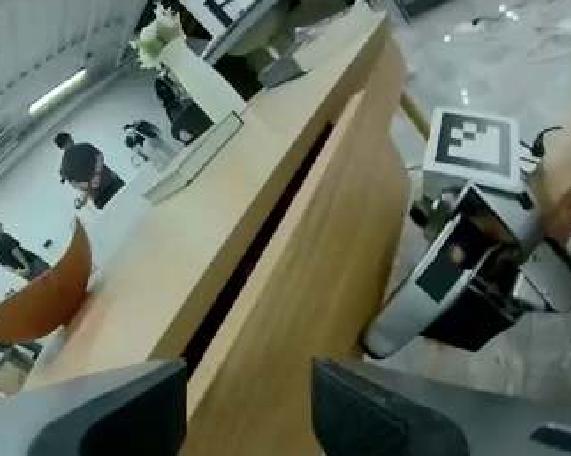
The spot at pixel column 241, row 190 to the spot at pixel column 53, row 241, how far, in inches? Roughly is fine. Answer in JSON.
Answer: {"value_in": 204}
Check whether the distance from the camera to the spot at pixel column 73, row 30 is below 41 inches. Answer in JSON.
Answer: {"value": false}
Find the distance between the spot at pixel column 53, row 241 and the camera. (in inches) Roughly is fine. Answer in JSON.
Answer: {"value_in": 141}
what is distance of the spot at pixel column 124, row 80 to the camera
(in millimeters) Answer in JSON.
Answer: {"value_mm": 4272}
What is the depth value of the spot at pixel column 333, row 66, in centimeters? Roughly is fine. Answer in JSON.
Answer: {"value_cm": 31}
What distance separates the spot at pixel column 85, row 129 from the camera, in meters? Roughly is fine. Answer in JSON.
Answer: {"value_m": 3.81}
